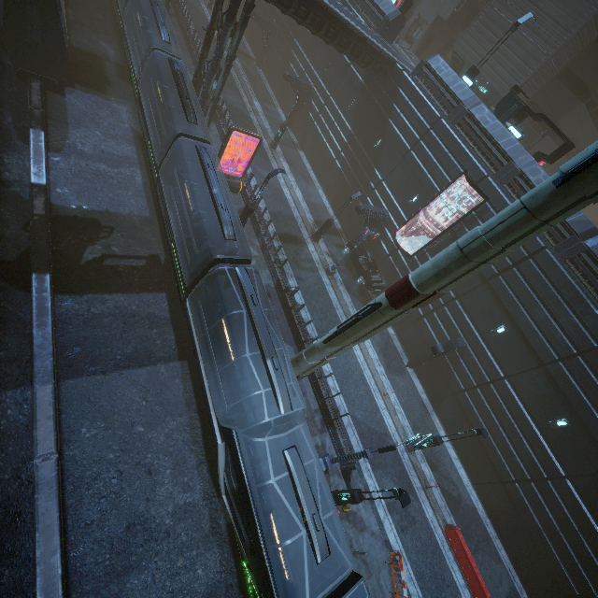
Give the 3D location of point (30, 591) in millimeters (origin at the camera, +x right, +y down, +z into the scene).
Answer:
(-8563, 9338, 9531)

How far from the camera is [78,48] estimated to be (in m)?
24.1

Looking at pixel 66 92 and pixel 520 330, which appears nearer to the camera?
pixel 520 330

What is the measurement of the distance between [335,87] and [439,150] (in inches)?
578

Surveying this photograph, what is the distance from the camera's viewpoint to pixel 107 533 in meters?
11.2

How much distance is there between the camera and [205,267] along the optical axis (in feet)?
44.0

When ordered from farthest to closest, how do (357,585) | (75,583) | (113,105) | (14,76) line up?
(113,105) → (14,76) → (75,583) → (357,585)

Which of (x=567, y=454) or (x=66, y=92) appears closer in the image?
(x=567, y=454)

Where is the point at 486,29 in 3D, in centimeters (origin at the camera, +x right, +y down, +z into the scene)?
(1832, -2636, 2923)

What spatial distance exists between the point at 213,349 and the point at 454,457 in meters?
19.6

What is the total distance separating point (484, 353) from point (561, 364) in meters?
3.98

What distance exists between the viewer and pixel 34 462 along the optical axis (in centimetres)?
1056

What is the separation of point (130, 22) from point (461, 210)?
96.2ft

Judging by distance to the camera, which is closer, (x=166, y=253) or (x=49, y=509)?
(x=49, y=509)

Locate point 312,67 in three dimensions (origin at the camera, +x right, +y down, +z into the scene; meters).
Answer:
(1.47, -25.06, 32.41)

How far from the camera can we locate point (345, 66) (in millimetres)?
28828

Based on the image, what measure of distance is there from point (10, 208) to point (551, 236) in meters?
29.6

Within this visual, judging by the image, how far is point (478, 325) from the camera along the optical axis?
20.7m

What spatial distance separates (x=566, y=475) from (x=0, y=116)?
38.1 m

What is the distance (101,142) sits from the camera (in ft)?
67.2

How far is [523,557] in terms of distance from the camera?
19.2 metres

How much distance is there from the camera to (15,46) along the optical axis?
1759 cm

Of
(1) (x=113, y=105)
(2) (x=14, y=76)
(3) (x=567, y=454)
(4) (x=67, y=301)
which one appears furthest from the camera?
(1) (x=113, y=105)
